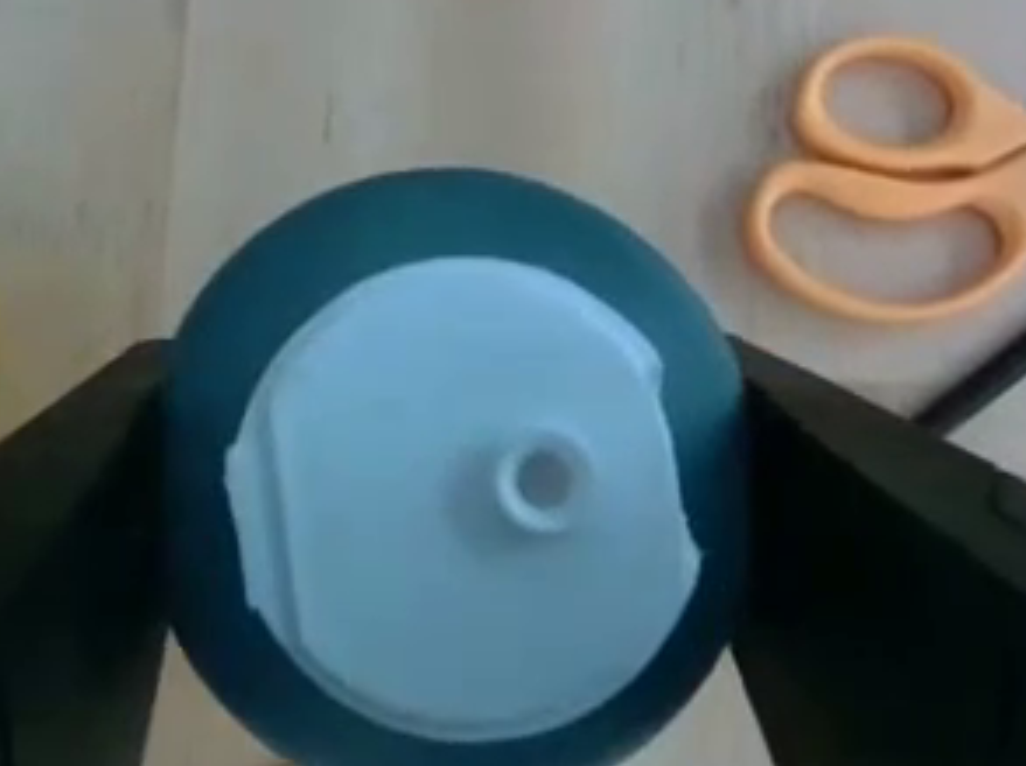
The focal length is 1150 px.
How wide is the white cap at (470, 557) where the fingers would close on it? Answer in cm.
2.7 cm
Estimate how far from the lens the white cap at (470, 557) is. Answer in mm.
68 mm
